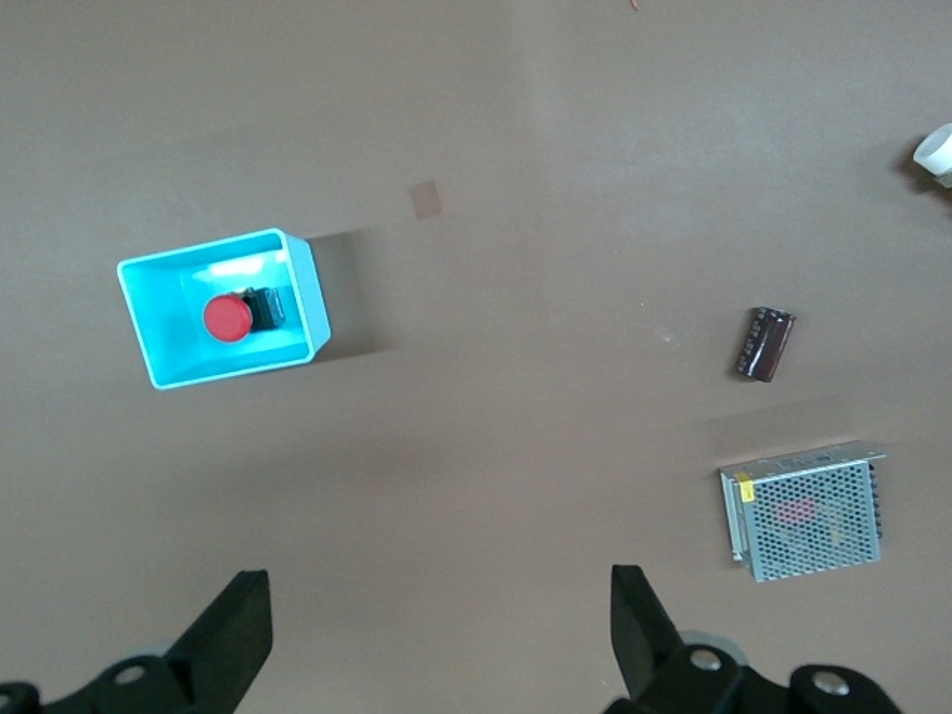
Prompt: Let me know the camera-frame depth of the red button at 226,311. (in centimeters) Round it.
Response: approx. 45 cm

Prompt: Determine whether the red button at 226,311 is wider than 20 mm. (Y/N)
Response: Y

